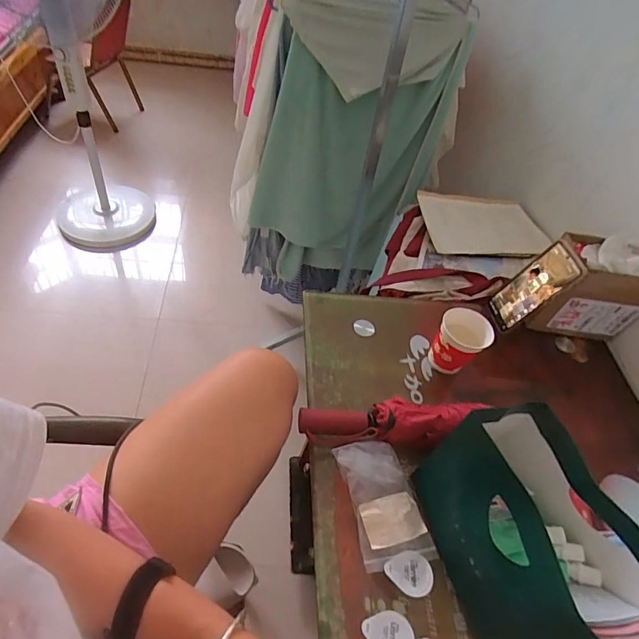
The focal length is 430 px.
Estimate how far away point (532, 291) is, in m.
0.705
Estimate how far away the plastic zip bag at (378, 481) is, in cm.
52.4
